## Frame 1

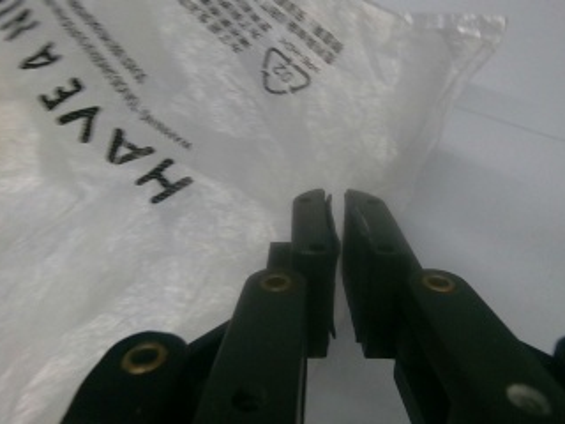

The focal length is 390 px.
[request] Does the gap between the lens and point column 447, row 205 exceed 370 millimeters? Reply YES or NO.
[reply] NO
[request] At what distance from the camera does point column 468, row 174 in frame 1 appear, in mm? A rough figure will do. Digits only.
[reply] 176
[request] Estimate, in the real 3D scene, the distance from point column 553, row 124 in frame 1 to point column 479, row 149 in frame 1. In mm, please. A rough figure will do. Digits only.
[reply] 44
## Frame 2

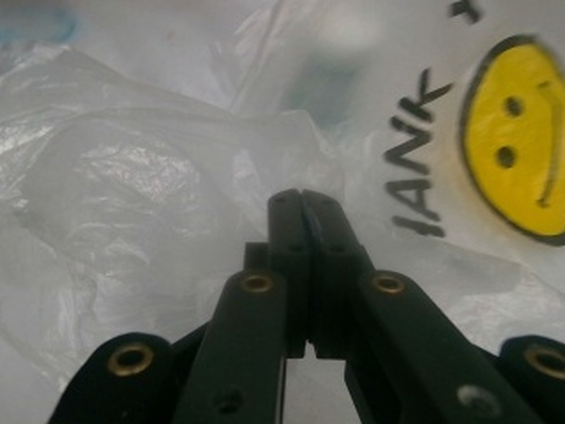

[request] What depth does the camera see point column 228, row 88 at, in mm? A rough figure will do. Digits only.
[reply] 235
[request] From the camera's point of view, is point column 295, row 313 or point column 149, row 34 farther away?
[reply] point column 149, row 34
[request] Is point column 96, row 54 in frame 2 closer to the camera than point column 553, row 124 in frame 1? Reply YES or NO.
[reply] NO
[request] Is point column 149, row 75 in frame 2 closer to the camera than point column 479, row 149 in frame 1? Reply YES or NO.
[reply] NO
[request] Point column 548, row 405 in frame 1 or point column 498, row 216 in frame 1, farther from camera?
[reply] point column 498, row 216 in frame 1
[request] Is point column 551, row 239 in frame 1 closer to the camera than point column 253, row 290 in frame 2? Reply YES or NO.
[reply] NO
